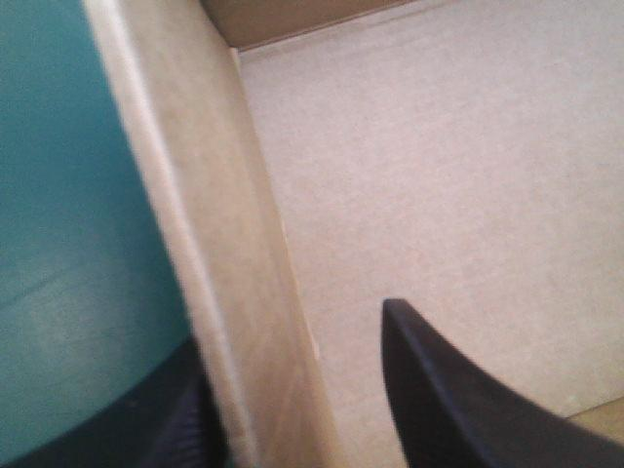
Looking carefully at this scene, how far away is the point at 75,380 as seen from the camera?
7.13 inches

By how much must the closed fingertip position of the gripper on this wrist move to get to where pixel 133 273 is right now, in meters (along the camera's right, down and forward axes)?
(-0.065, -0.008, 0.056)

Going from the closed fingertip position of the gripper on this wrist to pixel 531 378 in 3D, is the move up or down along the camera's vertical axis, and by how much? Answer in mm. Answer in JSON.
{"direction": "down", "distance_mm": 34}

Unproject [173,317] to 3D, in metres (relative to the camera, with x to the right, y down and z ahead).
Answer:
(-0.050, 0.040, 0.179)

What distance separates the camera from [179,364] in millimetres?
88

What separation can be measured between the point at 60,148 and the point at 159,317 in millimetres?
69

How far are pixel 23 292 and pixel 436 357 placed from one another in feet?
0.501

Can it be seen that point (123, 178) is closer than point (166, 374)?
No

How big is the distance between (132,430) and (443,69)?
0.473 feet

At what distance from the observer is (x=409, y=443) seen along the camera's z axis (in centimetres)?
9.8

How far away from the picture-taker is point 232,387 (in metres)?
0.086

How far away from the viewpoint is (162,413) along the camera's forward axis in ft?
0.239

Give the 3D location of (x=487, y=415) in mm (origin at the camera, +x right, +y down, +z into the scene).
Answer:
(26, 29, 69)

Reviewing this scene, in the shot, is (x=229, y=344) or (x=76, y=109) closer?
(x=229, y=344)

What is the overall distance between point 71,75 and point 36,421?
0.128m

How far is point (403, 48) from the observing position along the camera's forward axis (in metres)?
0.166

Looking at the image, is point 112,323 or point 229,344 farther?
point 112,323

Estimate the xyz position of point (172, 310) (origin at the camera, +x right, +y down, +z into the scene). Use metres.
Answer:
(-0.050, 0.037, 0.179)

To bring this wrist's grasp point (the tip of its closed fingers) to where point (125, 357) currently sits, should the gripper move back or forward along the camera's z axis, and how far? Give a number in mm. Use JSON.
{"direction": "forward", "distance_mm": 60}

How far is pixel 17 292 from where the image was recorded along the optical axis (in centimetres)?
17.5

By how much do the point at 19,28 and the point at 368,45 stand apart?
0.381 feet

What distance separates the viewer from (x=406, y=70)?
166mm

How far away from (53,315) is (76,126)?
0.227 feet

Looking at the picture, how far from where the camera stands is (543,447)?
0.060m

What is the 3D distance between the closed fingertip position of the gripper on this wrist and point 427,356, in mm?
38
